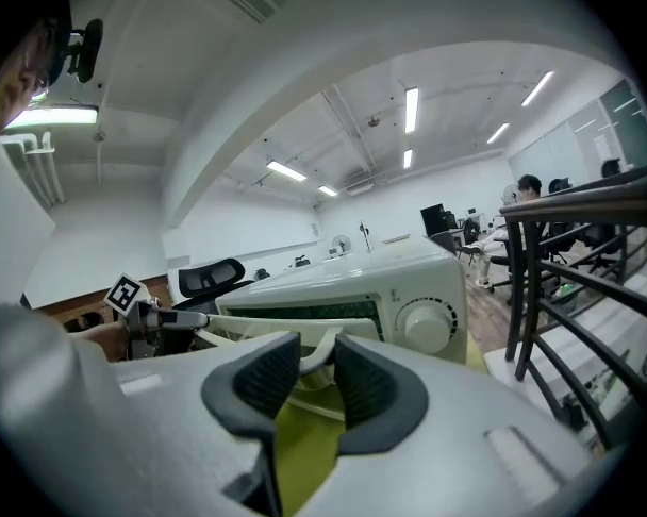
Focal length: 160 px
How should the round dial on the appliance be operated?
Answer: Grip its sides and turn it.
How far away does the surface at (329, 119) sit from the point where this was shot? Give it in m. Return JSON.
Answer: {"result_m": 2.48}
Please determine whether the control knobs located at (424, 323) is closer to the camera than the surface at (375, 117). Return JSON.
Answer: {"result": true}
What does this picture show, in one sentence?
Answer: A gripper with black fingers is in front of a white appliance with a round dial, in a bright white-walled room with office chairs and a seated person in the background.
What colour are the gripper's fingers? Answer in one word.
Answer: Black
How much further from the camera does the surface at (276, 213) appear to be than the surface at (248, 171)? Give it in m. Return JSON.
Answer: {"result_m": 1.17}
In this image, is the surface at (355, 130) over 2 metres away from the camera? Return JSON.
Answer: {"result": true}
